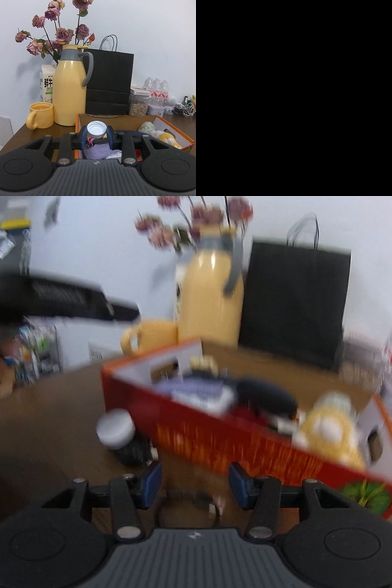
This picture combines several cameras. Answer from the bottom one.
Q: Distance of the dark pouch at 265,395 from camera < 10 cm?
1) No 2) Yes
A: 1
Q: Quick one: pixel 76,352 or pixel 129,443, which is farther out from the camera?
1) pixel 129,443 2) pixel 76,352
A: 2
Q: Distance of pixel 76,352 relative to the dark pouch at 265,395?
1) 332.3 cm 2) 148.3 cm 3) 99.1 cm 4) 222.0 cm
A: 2
